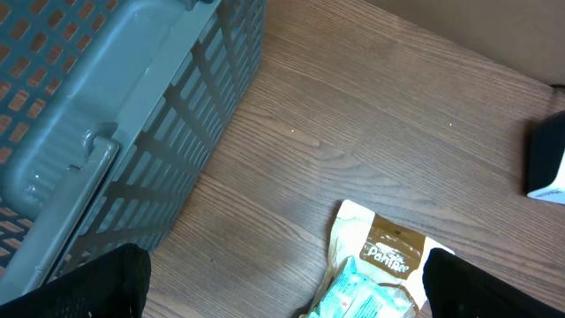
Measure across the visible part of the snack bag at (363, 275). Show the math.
True size ~ 12.6 cm
Opposite edges: (327, 259), (423, 304)
Size in the image = sqrt((423 - 327)**2 + (304 - 259)**2) = 106 px
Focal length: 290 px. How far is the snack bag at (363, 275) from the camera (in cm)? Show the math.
Depth = focal length * true size / size in the image = 290 * 12.6 / 106 = 34.5 cm
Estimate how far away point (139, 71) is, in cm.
42.1
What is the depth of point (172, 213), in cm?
34.1
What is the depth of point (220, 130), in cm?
36.4
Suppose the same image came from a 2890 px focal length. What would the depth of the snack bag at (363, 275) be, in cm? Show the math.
Depth = focal length * true size / size in the image = 2890 * 12.6 / 106 = 343.5 cm
